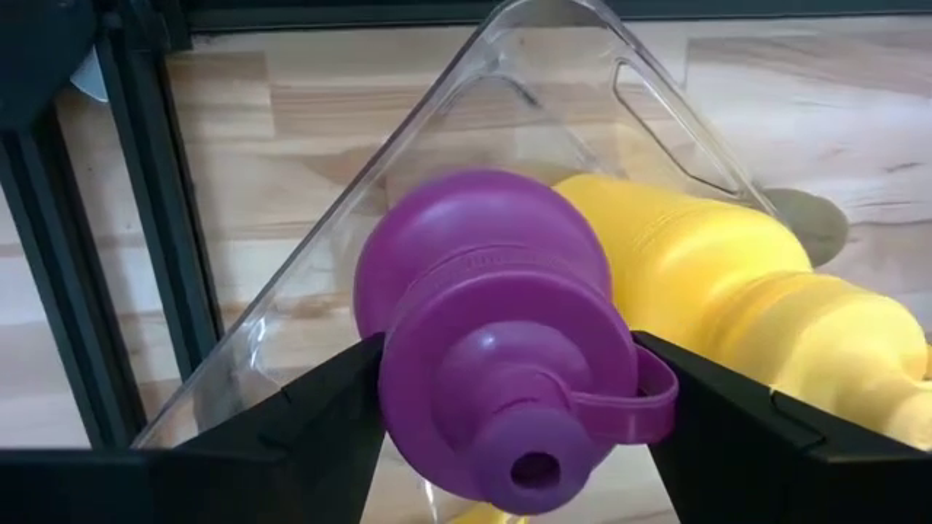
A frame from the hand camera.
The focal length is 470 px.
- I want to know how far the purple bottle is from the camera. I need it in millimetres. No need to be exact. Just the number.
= 75
